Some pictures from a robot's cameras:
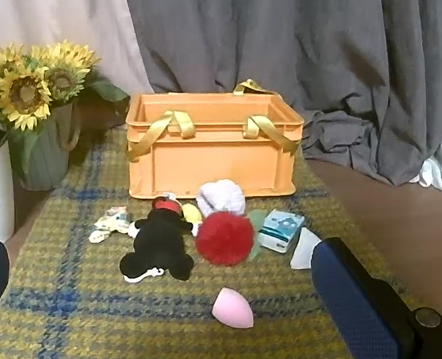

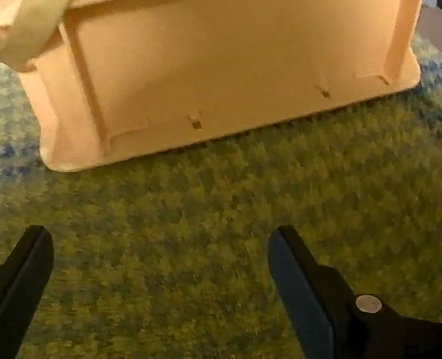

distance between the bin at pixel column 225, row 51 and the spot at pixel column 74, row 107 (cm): 9
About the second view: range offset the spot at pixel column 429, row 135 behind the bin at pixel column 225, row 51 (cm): 5
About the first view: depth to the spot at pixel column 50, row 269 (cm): 44
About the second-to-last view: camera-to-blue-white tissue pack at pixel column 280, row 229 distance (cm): 52
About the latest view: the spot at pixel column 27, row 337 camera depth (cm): 15
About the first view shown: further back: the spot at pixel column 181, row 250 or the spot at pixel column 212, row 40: spot at pixel column 212, row 40
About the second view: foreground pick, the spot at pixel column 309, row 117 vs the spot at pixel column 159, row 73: spot at pixel column 159, row 73
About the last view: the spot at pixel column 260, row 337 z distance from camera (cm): 16
